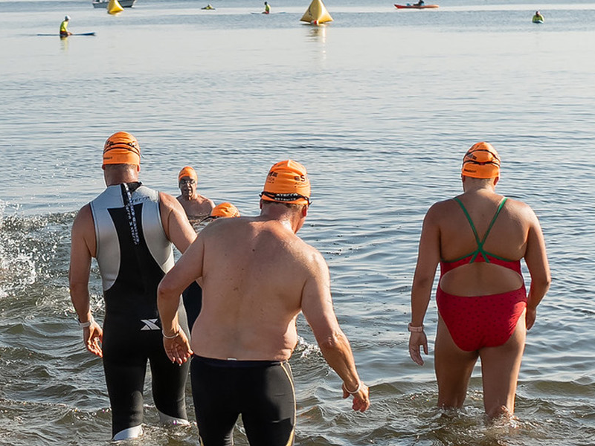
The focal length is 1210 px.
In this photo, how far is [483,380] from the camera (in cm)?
692

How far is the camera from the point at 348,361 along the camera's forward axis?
5049 mm

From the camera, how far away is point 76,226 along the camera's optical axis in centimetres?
599

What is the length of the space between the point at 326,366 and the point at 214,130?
628 inches

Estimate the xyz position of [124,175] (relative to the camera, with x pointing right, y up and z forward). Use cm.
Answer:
(-89, 25, 617)

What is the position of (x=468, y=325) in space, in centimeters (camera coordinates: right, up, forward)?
(85, -52, 631)

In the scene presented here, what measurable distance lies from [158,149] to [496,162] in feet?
52.6

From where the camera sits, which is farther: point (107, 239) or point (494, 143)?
point (494, 143)

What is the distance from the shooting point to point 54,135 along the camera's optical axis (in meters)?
23.7

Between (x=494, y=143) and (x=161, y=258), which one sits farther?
(x=494, y=143)

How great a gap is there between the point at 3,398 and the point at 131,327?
7.84 ft

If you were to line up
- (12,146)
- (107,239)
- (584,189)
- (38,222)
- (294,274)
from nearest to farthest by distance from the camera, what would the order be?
(294,274) < (107,239) < (38,222) < (584,189) < (12,146)

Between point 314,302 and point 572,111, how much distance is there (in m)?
23.6

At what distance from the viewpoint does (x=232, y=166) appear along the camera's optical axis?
1958cm

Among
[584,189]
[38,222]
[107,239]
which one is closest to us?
[107,239]

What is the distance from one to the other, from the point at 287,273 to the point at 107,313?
1627 mm

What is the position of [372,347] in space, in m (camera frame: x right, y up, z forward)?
(0.57, -0.97, 9.62)

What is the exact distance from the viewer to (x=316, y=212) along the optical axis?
15.6 meters

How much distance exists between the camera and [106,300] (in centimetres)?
622

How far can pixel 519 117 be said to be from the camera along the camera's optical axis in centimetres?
2654

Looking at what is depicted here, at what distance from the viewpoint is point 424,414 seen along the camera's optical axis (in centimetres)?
781

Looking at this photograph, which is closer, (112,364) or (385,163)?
(112,364)

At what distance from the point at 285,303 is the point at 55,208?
11072mm
